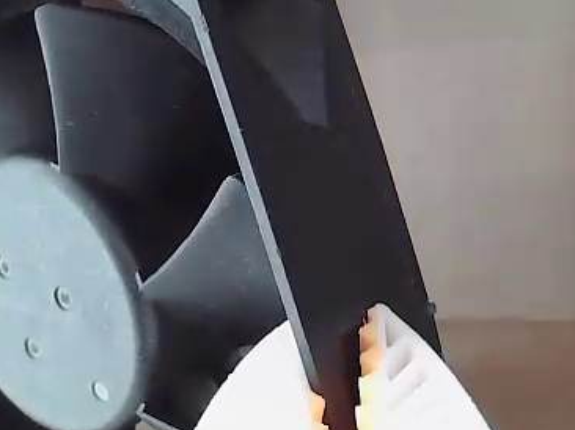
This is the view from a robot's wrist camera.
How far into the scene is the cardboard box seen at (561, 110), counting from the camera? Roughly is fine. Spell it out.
One hundred eighty-seven millimetres

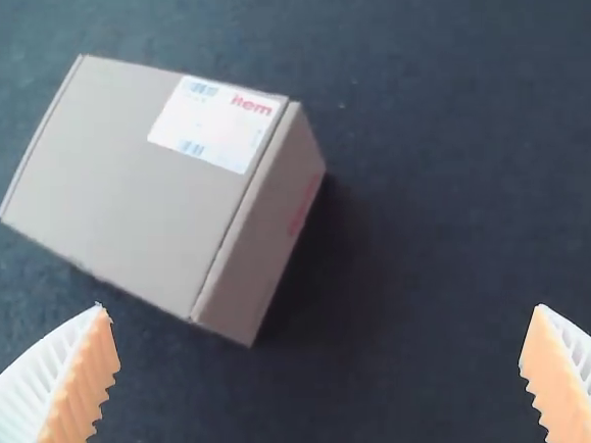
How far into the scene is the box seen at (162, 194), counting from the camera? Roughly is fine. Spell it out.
Two hundred ninety-seven millimetres

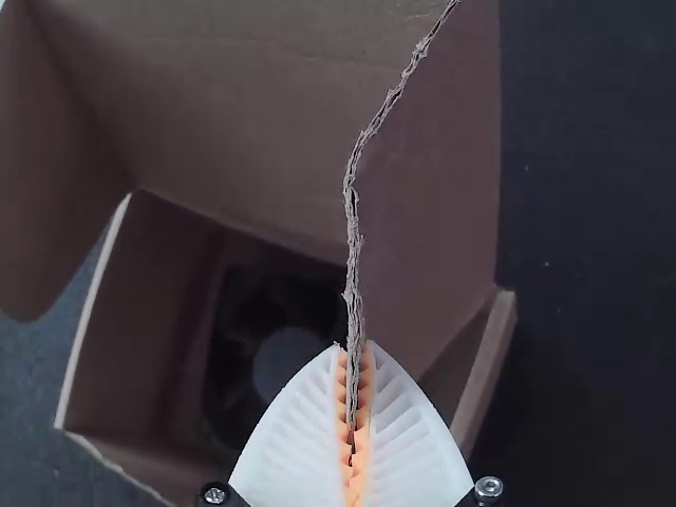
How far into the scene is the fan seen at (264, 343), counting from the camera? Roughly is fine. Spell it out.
Three hundred one millimetres

